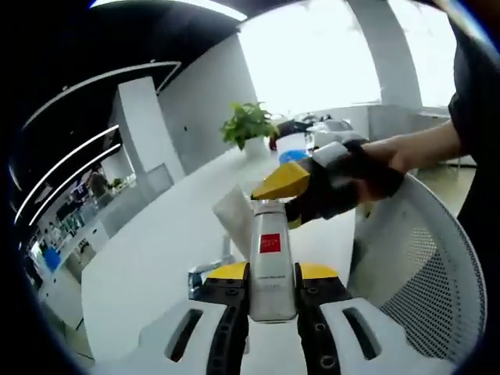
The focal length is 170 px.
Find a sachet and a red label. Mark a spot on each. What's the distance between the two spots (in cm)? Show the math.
Sachet: pixel (199, 275), depth ≈ 31.7 cm
Red label: pixel (269, 243), depth ≈ 10.6 cm
Gap across the image ≈ 21.8 cm
Depth gap = 31.7 − 10.6 = 21.1 cm
Distance = √(gap across the image² + depth gap²) = √(21.8² + 21.1²) = 30.3 cm
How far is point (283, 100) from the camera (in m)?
1.962
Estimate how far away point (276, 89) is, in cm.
191.0
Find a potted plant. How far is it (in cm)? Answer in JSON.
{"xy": [248, 121], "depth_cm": 91.4}
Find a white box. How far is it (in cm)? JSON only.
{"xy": [234, 215], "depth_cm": 19.4}
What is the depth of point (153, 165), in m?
2.155
